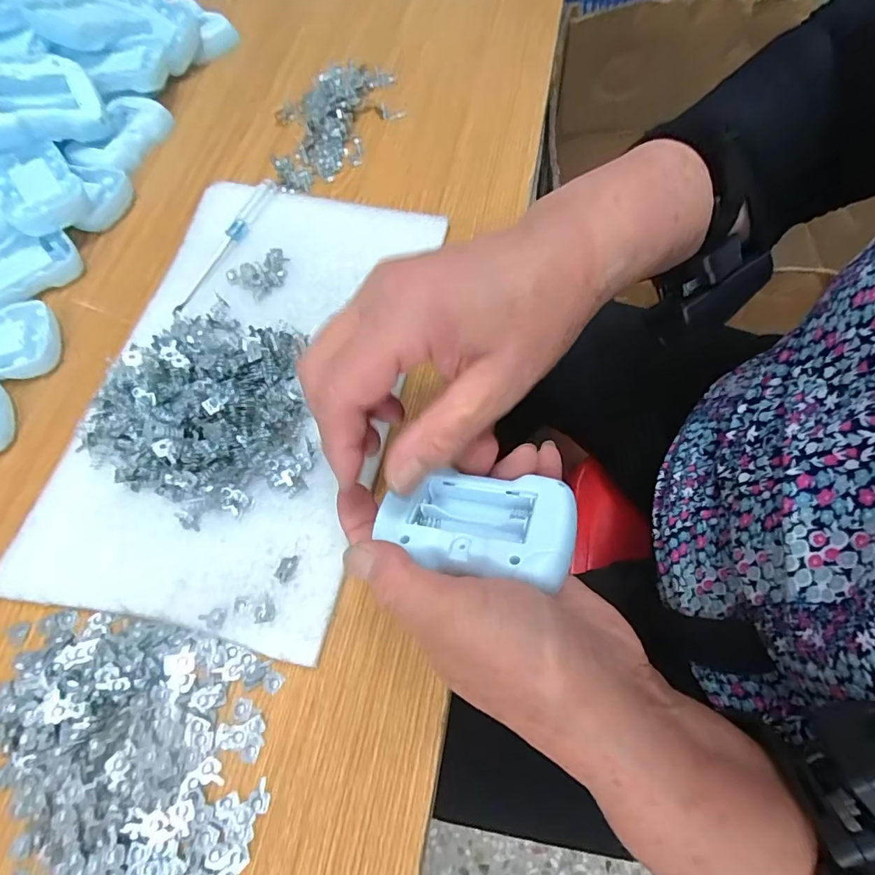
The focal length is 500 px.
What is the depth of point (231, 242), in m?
0.334
